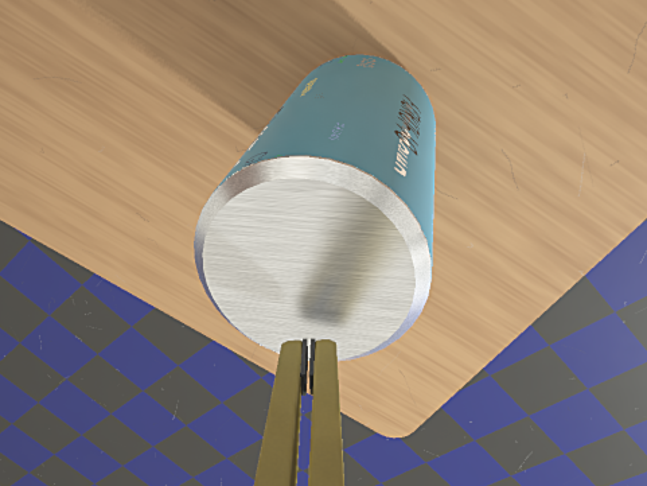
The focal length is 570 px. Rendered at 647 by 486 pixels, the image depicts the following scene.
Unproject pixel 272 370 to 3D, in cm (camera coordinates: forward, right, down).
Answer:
(34.3, -3.0, 7.6)

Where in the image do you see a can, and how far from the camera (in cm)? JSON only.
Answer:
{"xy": [328, 214], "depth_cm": 14.3}

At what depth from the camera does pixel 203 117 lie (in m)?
0.269

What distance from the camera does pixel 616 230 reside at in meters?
0.260

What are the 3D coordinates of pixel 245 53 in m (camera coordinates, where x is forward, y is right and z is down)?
(0.250, -0.034, -0.082)

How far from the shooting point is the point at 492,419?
1.091 feet

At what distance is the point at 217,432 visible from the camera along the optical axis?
0.381 meters

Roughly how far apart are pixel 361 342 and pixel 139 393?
0.258m

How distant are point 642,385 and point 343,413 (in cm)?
16.7

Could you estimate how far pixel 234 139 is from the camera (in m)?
0.272

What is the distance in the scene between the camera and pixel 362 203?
0.460 feet

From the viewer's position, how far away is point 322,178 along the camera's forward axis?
139 millimetres

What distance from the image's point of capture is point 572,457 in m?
0.337
